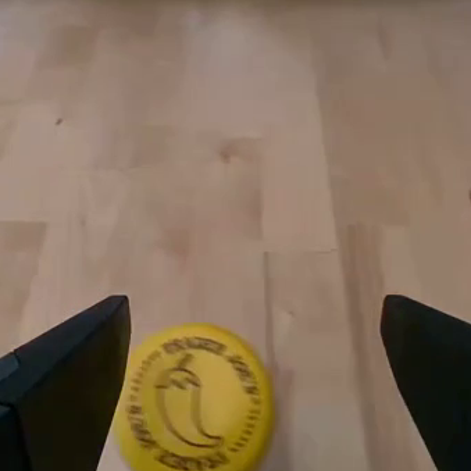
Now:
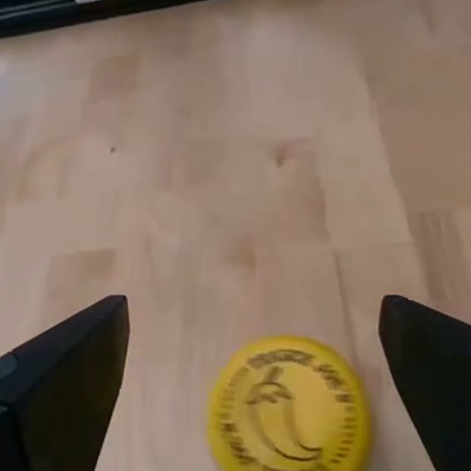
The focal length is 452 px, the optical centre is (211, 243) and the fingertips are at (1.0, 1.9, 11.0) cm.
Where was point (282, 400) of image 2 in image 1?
[191, 387]
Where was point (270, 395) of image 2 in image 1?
[179, 381]
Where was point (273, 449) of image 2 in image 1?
[175, 434]
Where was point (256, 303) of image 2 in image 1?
[181, 292]
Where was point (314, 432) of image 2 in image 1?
[218, 421]
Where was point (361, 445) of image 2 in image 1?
[261, 436]
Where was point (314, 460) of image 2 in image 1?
[214, 448]
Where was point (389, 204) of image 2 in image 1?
[322, 214]
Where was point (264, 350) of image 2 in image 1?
[179, 336]
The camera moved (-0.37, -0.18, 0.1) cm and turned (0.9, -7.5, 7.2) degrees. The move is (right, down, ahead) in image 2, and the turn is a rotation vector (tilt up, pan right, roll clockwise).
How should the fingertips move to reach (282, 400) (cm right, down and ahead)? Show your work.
Same point in image 1: (191, 387)
Lens distortion: small
Without the rotation = (191, 387) rotated by (-0.9, 7.5, -7.2) degrees = (269, 393)
Disparity in x = 269 - 282 = -13 px
Pixels from centre = 269 - 211 = 58 px
Depth = (focal length * move right - pixels from centre * move ahead) / disparity = (452 * (-0.37) - 58 * 0.1) / (-13) = (-167.24 - 5.8) / (-13) = -173.04 / (-13) = 13.3 cm
Right of the camera = (x - centre x) * depth / focal length = (282 - 211) * 13.3 / 452 = 2.1 cm
Down from the camera = (y - centre y) * depth / focal length = (400 - 243) * 13.3 / 452 = 4.6 cm
From the fingertips = (right, down, depth) - fingertips = (2.1, 4.6, 13.3) - (1.0, 1.9, 11.0) = (1.1, 2.7, 2.3) cm
Between the fingers? no
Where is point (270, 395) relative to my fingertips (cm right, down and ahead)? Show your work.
Same point in image 1: (179, 381)
Lens distortion: small
Without the rotation = (179, 381) rotated by (-0.9, 7.5, -7.2) degrees = (256, 388)
Disparity in x = 256 - 270 = -14 px
Pixels from centre = 256 - 211 = 45 px
Depth = (focal length * move right - pixels from centre * move ahead) / disparity = (452 * (-0.37) - 45 * 0.1) / (-14) = (-167.24 - 4.5) / (-14) = -171.74 / (-14) = 12.3 cm
Right of the camera = (x - centre x) * depth / focal length = (270 - 211) * 12.3 / 452 = 1.6 cm
Down from the camera = (y - centre y) * depth / focal length = (395 - 243) * 12.3 / 452 = 4.1 cm
From the fingertips = (right, down, depth) - fingertips = (1.6, 4.1, 12.3) - (1.0, 1.9, 11.0) = (0.6, 2.2, 1.3) cm
Between the fingers? no
